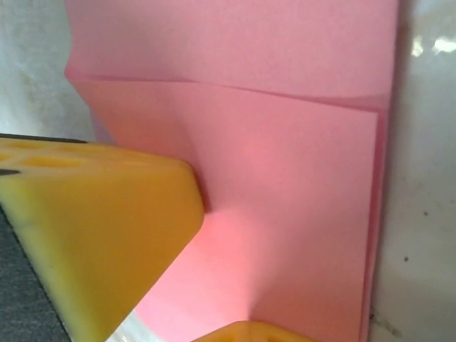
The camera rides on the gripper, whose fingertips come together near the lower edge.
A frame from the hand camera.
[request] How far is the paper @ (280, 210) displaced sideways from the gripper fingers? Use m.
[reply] right by 0.005
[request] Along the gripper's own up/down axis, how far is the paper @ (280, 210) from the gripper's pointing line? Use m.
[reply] up by 0.041
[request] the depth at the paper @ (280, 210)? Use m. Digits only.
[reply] 0.069
